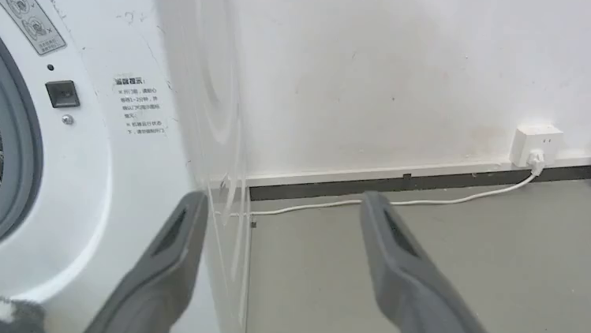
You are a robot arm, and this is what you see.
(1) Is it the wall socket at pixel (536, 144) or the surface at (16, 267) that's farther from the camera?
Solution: the wall socket at pixel (536, 144)
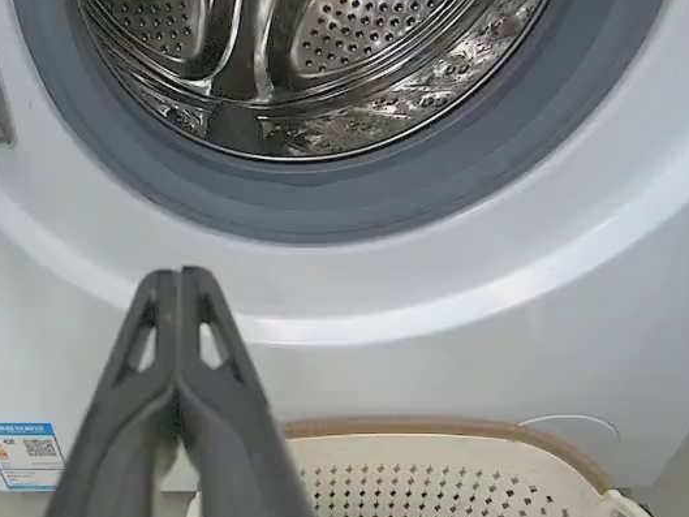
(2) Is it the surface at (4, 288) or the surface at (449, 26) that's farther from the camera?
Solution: the surface at (449, 26)
